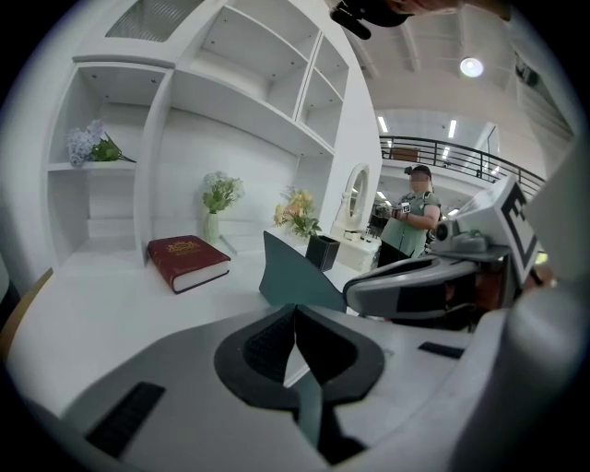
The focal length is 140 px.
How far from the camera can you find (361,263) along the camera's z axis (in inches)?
42.02

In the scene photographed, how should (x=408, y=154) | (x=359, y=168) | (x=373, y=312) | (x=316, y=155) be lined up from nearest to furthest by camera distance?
1. (x=373, y=312)
2. (x=316, y=155)
3. (x=359, y=168)
4. (x=408, y=154)

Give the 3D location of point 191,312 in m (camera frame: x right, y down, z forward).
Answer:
(-0.195, 0.147, 0.208)

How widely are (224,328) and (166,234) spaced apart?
603 millimetres

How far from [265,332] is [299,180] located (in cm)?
82.8

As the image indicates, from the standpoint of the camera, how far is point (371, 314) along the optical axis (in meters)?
0.091

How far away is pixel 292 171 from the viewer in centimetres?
80.3

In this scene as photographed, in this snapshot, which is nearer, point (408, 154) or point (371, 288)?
point (371, 288)

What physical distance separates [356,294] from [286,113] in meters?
0.612

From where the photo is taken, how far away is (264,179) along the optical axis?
69.3cm

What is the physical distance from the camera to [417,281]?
2.86 inches

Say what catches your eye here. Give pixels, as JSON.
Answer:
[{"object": "person", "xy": [415, 222]}, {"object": "cover", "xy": [290, 277]}]

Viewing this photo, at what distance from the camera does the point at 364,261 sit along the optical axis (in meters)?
1.061

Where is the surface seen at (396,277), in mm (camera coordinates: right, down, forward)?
(77, 32, 88)

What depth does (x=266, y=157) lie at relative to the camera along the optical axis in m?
0.656

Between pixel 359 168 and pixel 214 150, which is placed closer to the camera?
pixel 214 150

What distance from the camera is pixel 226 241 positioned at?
0.558 m

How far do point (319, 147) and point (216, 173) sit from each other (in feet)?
1.523
